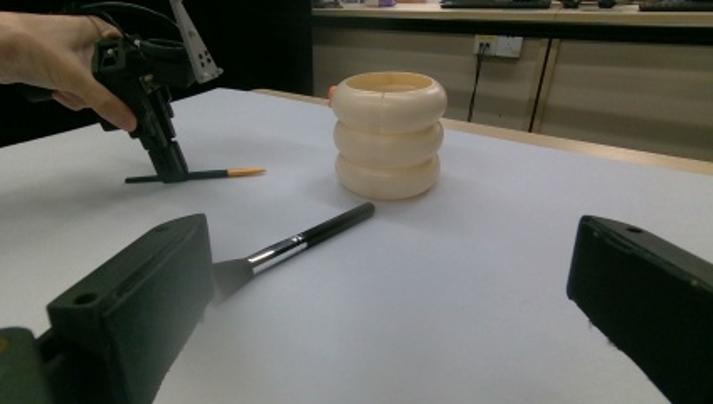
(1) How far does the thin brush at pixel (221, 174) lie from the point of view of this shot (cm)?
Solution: 38.7 cm
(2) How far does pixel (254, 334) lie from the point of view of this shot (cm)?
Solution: 21.4 cm
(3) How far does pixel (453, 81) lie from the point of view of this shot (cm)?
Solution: 152.0 cm
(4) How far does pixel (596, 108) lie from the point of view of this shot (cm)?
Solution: 132.3 cm
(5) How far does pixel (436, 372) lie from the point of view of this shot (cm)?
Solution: 18.9 cm
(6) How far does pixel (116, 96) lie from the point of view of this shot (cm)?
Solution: 30.8 cm
